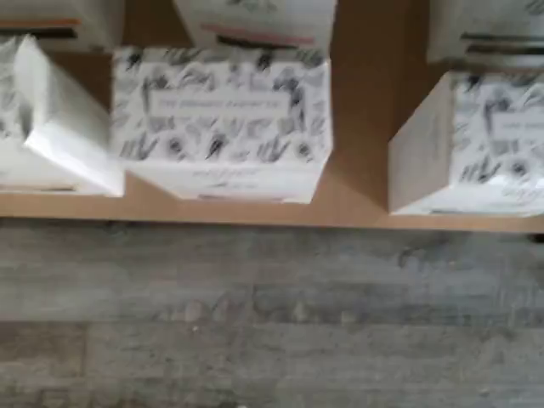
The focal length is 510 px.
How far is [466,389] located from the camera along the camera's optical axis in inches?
19.99

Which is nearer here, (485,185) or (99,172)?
(485,185)

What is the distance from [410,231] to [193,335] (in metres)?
0.245

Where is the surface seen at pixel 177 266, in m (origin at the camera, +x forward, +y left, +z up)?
(0.527, 0.105, -0.054)

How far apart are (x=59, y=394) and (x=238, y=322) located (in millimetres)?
190

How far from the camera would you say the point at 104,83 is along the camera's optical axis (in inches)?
18.85

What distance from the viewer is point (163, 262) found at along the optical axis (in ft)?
1.732

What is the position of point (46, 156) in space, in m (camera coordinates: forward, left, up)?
(0.316, 0.143, 0.035)

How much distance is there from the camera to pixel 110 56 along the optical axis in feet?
1.580

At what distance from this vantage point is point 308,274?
52.5 cm

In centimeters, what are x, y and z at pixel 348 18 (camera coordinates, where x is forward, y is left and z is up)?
(48.0, -6.5, 18.1)

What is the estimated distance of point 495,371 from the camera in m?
0.510

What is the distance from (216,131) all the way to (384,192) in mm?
224

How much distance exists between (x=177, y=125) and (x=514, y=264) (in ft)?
1.292

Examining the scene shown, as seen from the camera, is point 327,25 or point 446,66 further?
point 446,66

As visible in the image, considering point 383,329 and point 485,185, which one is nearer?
point 485,185

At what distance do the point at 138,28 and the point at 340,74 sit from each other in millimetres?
195

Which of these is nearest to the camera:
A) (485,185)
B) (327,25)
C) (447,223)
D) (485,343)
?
(485,185)

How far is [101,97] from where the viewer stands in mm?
477

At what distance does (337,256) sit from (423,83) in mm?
187

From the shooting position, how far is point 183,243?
1.740 ft

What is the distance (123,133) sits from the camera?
28.4cm

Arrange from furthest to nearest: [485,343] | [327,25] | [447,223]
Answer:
[485,343] > [447,223] > [327,25]
